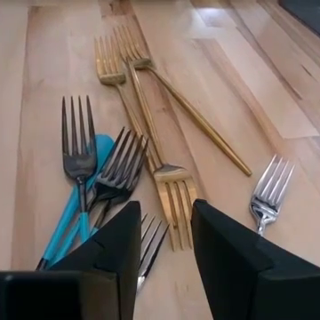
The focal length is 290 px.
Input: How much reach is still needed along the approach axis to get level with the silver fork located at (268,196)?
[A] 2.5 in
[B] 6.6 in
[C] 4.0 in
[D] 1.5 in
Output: C
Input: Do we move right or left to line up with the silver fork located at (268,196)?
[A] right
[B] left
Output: A
